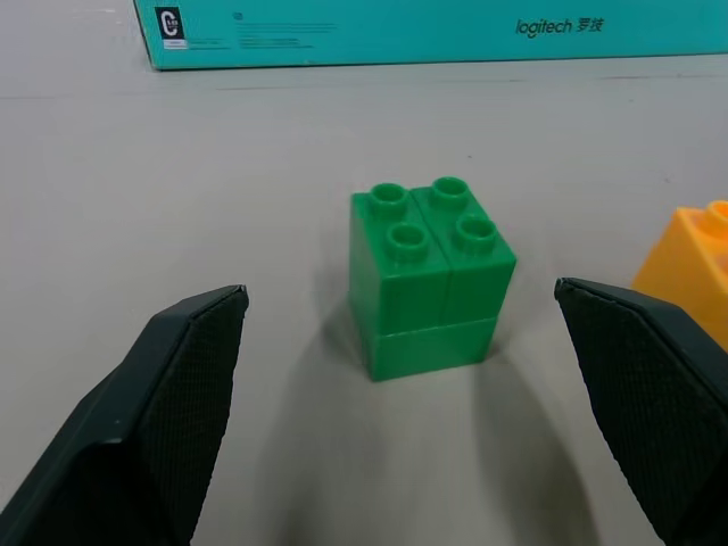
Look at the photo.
Please give distance of the green cube located at (428, 281) from the surface at (414, 526). Approx. 4.7 centimeters.
Which of the surface at (611, 436) and the surface at (427, 365) is at the greater distance from the camera? The surface at (427, 365).
Tell me the distance from the viewpoint to the green cube located at (428, 281). Approx. 9.2 centimeters.
what is distance of the surface at (414, 526) to the camera Approx. 8.3 centimeters.
